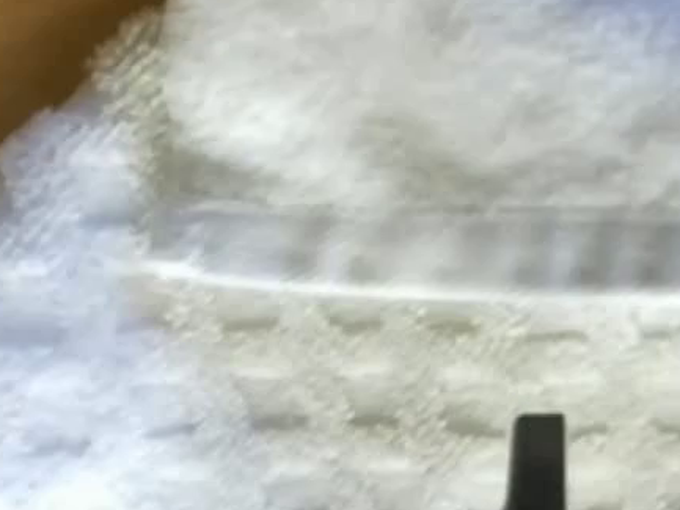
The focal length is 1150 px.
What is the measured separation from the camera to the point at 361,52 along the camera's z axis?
0.582 ft

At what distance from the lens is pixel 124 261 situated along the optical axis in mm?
205

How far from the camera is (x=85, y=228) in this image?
202 mm

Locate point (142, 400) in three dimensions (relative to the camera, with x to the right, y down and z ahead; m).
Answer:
(-0.033, 0.025, 0.207)

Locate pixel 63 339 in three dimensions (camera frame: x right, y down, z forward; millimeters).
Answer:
(-44, 14, 200)

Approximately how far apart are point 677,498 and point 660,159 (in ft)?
0.233

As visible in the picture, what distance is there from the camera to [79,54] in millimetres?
219

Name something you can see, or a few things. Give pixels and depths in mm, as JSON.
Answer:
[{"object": "white towel", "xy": [495, 79], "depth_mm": 167}]

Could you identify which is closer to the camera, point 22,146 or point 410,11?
point 410,11

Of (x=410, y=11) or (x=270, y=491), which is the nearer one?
(x=410, y=11)

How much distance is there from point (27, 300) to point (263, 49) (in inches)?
2.20

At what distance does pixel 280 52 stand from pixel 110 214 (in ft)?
0.140

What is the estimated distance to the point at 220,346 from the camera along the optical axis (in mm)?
211

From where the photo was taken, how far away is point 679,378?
0.195 meters

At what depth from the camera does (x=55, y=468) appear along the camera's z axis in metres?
0.201

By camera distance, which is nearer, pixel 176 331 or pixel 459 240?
pixel 459 240

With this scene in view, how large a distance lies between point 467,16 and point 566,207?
3.1cm

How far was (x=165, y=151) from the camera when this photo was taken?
0.205m
